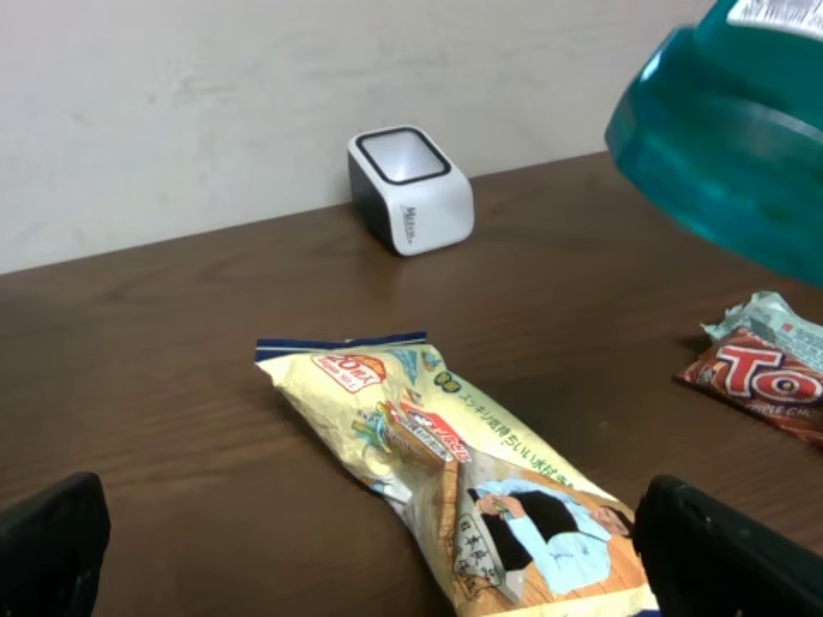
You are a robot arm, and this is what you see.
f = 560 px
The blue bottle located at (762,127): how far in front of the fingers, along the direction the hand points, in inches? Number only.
2.3

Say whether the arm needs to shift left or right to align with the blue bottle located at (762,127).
right

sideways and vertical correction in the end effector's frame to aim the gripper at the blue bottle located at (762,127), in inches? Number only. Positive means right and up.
(3.5, 2.1)

